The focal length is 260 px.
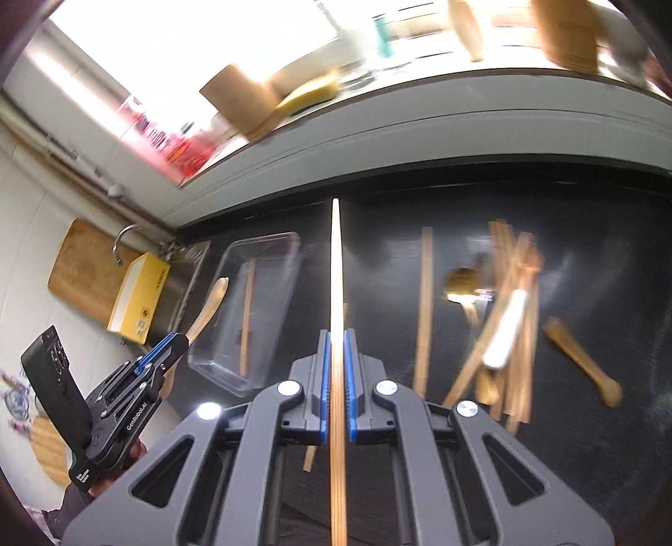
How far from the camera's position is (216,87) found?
287 mm

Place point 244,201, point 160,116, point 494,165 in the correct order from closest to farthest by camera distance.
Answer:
point 494,165
point 160,116
point 244,201

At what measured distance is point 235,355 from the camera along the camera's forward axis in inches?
16.73

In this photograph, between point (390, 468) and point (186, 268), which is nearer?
point (390, 468)

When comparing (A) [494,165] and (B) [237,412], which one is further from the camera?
(A) [494,165]

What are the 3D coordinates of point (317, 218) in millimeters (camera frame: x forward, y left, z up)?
(482, 38, 109)

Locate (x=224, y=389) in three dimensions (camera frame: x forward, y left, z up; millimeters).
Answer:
(406, 206, -207)

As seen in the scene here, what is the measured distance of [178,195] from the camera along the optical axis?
63.7 cm

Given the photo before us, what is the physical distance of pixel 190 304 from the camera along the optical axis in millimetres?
601

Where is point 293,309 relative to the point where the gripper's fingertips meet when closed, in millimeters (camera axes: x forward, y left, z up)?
(279, 71, -17)

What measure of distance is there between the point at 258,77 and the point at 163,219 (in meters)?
0.74

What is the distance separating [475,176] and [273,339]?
40.7 cm

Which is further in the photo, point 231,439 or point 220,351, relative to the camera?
point 220,351

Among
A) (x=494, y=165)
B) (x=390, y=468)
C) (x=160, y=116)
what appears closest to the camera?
(x=390, y=468)

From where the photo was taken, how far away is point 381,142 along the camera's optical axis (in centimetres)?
35.1

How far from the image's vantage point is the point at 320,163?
424 mm

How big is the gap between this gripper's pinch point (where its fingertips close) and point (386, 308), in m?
0.21

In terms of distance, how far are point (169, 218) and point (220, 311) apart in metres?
0.57

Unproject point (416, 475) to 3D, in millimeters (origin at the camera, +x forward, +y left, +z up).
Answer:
(43, -18, -45)

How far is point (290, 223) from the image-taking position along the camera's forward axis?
522mm

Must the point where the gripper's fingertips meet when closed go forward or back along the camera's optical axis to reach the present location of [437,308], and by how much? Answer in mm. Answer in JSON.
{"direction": "forward", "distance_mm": 163}

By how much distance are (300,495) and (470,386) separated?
26.2cm

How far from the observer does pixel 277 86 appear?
0.35m

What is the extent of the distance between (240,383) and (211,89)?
0.48 metres

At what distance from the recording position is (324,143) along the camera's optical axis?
0.38m

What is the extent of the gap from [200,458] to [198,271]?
0.70m

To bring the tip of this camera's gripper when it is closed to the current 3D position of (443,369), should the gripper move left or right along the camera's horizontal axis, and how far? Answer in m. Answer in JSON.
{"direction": "right", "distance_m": 0.117}
